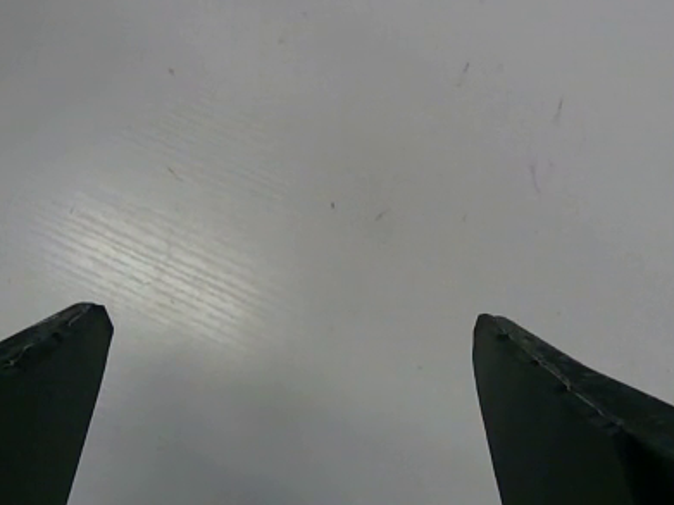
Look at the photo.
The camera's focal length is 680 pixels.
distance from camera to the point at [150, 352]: 34.9 cm.
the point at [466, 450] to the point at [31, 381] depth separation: 26.8 cm.
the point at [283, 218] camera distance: 37.3 cm.
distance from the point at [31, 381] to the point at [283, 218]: 26.6 cm.
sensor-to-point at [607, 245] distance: 41.4 cm.
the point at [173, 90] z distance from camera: 36.9 cm.
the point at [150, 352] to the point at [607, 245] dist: 27.4 cm.
